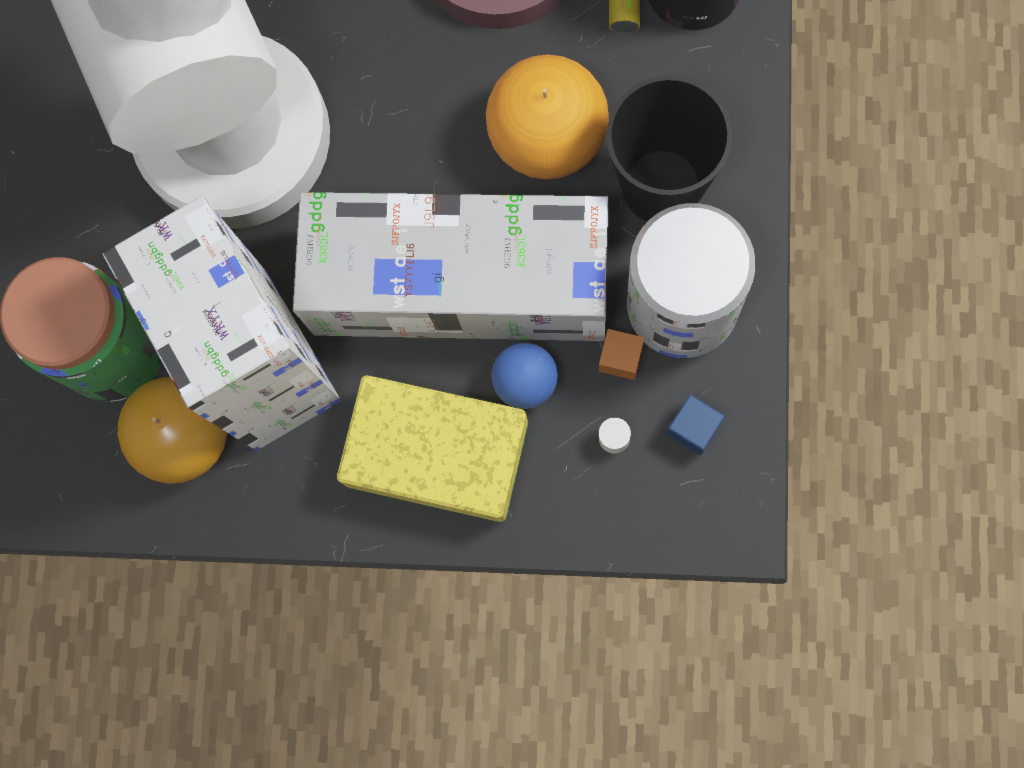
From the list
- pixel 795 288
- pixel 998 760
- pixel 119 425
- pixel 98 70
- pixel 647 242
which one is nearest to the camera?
pixel 98 70

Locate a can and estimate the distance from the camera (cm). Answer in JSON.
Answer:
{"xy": [688, 279], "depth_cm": 88.5}

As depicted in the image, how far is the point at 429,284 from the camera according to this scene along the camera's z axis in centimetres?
93.1

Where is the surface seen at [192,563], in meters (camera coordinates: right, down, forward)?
(-0.388, 0.218, 1.820)

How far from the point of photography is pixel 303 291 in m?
0.935

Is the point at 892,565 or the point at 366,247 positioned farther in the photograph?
the point at 892,565

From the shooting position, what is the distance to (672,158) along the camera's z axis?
1010 mm

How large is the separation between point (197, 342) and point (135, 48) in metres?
0.161

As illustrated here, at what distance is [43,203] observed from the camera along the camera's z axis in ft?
3.390

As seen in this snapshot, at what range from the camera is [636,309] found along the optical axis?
3.059 feet

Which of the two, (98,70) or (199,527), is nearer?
(98,70)

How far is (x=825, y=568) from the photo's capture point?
1.777 meters

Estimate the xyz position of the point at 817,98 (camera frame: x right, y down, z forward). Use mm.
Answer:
(384, -359, 1884)

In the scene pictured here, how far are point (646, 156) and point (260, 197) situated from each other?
0.851 feet

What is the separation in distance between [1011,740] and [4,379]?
123.8 centimetres

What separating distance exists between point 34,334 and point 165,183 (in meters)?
0.153

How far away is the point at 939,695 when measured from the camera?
5.719ft

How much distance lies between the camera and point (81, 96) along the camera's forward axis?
1046mm

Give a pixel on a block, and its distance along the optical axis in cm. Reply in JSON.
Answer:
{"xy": [621, 354], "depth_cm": 96.7}
